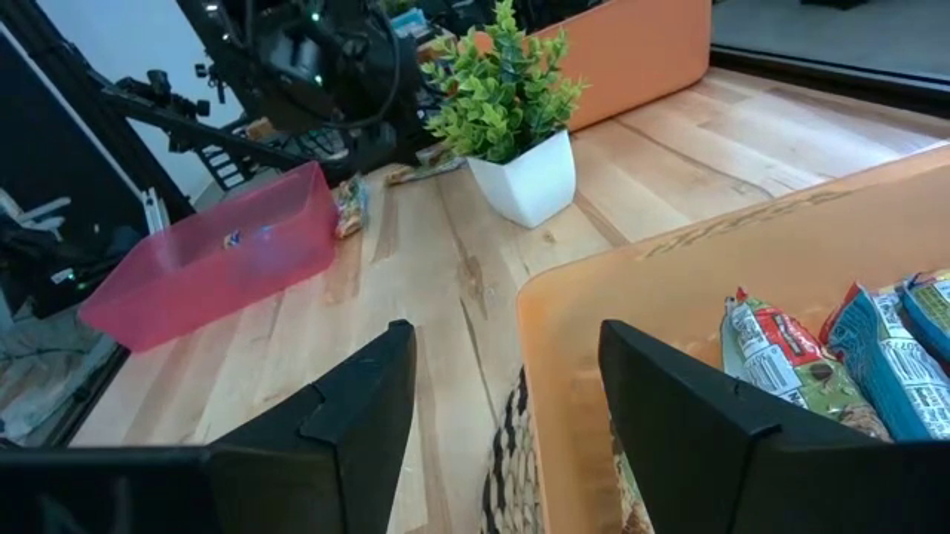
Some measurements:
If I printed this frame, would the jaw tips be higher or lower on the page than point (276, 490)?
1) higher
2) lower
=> 1
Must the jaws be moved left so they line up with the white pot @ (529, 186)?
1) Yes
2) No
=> 2
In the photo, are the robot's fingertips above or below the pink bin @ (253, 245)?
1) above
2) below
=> 2
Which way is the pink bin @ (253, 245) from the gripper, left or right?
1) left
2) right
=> 1
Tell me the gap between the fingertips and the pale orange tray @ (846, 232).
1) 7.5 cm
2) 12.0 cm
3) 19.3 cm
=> 3
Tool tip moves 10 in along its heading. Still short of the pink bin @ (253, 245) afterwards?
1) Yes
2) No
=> 1
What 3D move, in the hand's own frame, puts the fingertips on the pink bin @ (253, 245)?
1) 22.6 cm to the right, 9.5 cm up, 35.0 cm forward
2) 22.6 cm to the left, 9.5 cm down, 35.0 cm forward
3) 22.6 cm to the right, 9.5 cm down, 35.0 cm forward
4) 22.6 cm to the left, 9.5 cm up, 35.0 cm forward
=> 2
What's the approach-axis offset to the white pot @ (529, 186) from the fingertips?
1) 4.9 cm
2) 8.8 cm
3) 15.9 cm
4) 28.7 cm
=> 4
